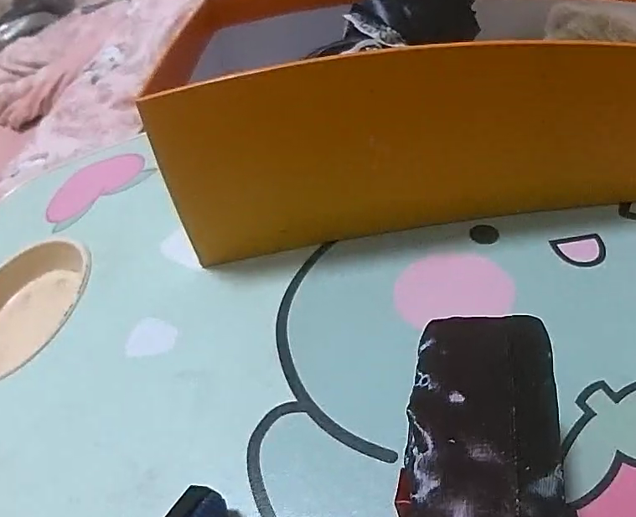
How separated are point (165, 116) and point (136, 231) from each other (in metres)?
0.079

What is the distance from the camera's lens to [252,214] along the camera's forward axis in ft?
0.540

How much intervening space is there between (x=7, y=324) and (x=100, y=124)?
45.2 cm

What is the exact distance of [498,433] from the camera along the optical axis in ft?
0.250

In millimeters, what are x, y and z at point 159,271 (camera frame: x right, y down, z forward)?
(-58, 3, 184)

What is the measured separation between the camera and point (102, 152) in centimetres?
27.3

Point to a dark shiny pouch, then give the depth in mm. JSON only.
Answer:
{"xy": [485, 468], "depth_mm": 73}

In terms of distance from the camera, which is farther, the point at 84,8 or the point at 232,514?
the point at 84,8

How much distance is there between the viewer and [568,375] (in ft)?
0.393

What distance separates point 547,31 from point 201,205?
0.632 feet

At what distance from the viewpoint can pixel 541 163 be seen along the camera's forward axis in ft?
0.502

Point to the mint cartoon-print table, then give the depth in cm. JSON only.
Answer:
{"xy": [113, 442], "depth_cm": 13.5}

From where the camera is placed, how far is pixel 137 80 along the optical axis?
24.49 inches

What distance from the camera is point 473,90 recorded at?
13.5 cm

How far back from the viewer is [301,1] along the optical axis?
22.7 cm

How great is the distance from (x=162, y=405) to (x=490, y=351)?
9.6 centimetres

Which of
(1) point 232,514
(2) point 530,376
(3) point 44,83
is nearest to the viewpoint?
(2) point 530,376

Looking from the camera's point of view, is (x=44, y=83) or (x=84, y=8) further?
(x=84, y=8)

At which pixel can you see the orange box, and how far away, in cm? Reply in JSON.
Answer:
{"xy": [473, 150], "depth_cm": 15.0}

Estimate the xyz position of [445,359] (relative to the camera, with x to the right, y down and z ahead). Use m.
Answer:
(0.022, 0.018, 0.089)
